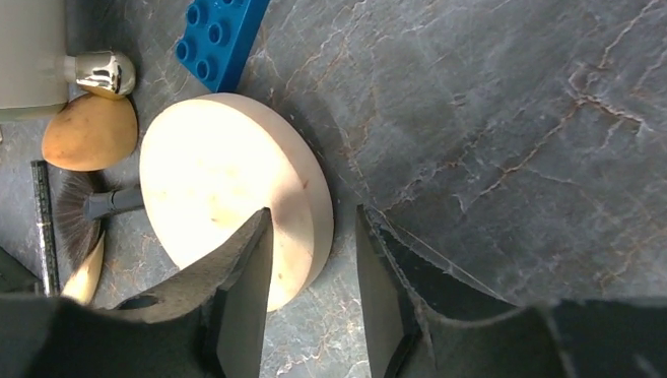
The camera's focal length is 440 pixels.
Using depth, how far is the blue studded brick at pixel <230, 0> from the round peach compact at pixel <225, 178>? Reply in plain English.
The distance separating the blue studded brick at pixel <230, 0> and the round peach compact at pixel <225, 178> is roughly 0.068 meters.
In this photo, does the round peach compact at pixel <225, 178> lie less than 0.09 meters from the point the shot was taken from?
Nope
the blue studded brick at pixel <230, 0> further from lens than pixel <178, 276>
Yep
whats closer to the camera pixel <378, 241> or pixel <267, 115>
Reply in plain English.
In the depth comparison of pixel <378, 241> and pixel <267, 115>, the closer one is pixel <378, 241>.
